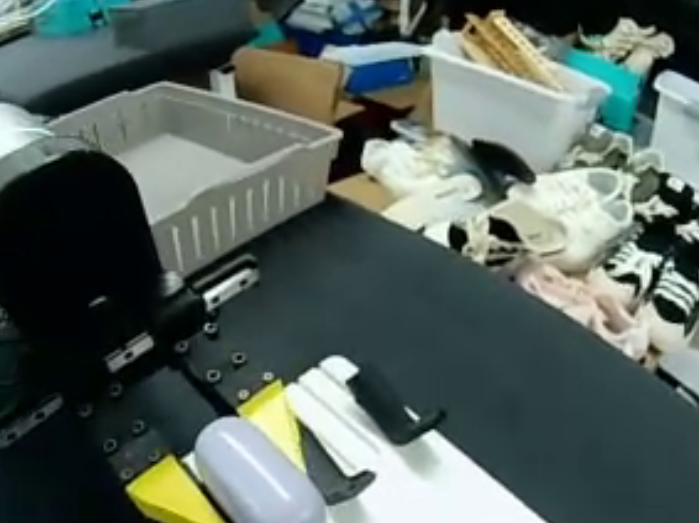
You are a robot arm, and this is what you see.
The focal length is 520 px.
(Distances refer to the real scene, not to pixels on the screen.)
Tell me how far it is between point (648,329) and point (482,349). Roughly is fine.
about 506 mm
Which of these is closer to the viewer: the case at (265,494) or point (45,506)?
the case at (265,494)
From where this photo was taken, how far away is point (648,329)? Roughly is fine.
about 737 mm
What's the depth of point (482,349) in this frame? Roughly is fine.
about 398 mm
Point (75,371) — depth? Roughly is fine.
about 180 mm
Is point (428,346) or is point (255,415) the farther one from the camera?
point (428,346)
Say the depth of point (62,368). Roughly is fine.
about 180 mm
